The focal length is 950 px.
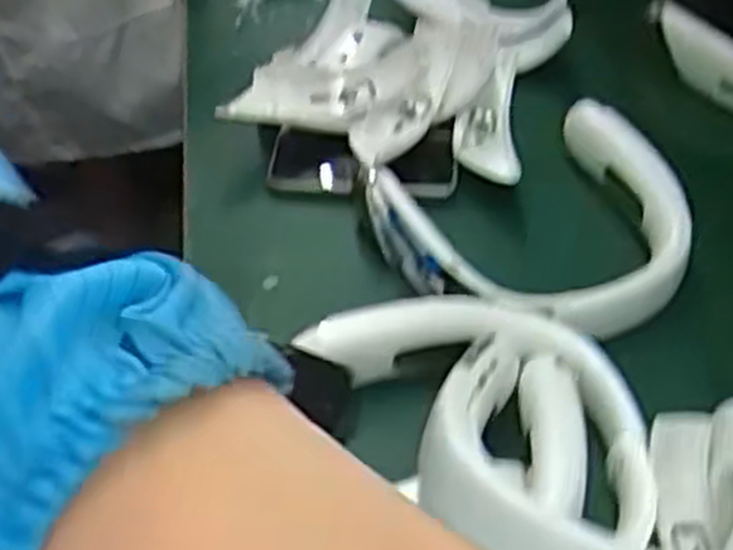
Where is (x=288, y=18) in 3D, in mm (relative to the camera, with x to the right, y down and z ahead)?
(-84, -275, 1020)

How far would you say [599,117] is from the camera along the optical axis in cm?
73.1

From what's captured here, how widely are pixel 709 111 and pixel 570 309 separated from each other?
1.004ft

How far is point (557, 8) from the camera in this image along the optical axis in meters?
0.879

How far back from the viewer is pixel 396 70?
803 mm

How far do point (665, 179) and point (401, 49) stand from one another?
0.820 ft

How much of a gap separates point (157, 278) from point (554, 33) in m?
0.769

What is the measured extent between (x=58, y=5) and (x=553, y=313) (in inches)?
25.47

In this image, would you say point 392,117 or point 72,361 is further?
point 392,117

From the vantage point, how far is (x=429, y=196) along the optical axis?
0.763m

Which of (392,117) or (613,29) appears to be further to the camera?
(613,29)

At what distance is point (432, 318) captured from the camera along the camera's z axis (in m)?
0.616

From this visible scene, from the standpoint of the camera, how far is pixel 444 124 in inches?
31.87

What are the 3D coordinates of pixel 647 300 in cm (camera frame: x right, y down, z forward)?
(19.1, 1.8, 65.3)

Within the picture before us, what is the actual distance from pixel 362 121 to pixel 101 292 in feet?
2.152

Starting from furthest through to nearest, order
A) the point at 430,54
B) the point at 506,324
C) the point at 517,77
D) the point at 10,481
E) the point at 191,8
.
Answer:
1. the point at 191,8
2. the point at 517,77
3. the point at 430,54
4. the point at 506,324
5. the point at 10,481

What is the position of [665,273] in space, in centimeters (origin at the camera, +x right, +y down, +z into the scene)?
(20.2, -0.1, 65.2)

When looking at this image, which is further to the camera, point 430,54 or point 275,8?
point 275,8

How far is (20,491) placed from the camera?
0.132 metres

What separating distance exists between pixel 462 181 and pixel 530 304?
0.496ft

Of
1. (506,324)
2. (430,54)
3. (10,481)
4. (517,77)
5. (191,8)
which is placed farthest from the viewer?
(191,8)

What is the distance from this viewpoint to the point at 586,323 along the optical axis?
2.130 ft

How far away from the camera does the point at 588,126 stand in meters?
0.735
